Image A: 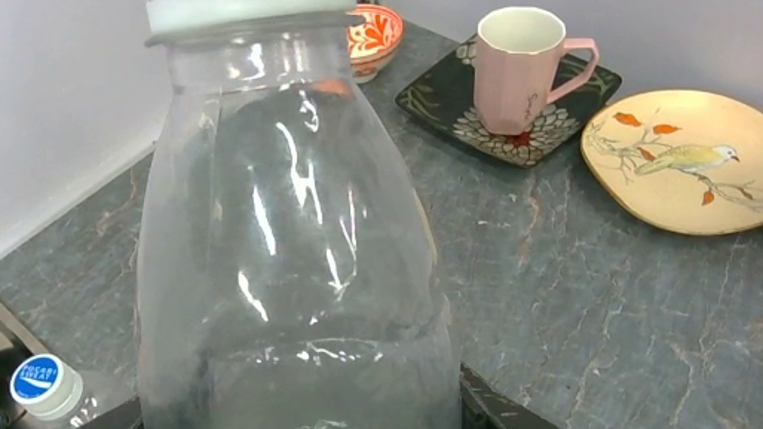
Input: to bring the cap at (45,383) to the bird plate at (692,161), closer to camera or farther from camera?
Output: Farther.
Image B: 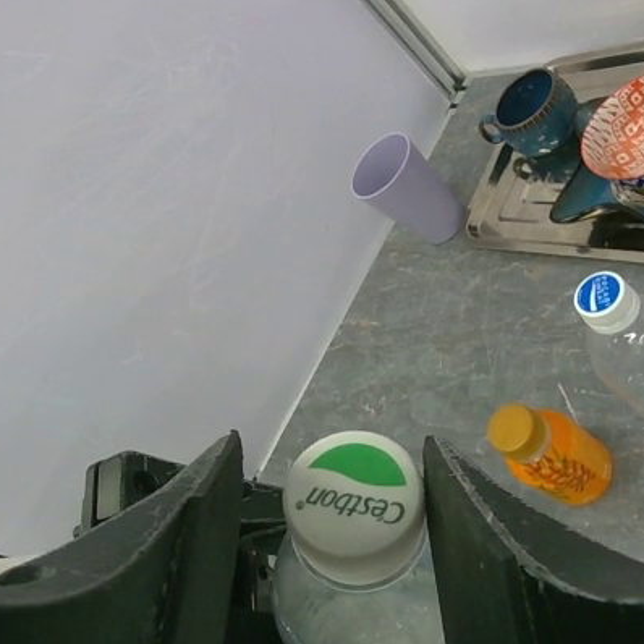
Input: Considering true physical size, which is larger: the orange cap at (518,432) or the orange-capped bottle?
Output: The orange-capped bottle.
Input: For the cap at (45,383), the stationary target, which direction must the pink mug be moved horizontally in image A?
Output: Left.
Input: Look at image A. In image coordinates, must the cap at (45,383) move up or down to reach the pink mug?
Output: Up.
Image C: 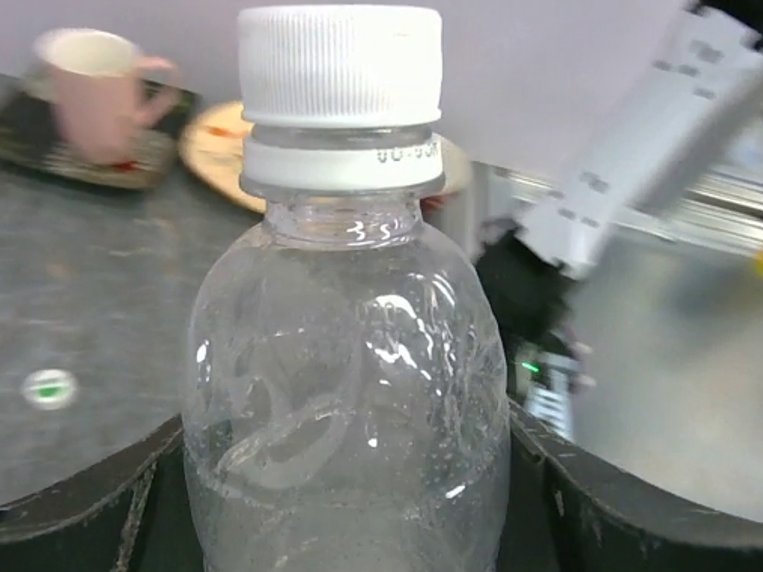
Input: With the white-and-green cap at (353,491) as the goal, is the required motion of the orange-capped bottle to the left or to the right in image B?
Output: Left.
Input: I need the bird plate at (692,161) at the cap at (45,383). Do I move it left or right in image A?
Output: Left.
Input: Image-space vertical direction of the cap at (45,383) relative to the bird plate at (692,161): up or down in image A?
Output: Down.
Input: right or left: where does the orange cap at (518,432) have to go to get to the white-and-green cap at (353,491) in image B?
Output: Left.
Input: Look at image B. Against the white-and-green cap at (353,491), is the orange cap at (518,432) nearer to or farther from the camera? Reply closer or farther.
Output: Farther.
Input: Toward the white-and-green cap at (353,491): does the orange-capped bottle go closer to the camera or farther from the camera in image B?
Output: Closer.
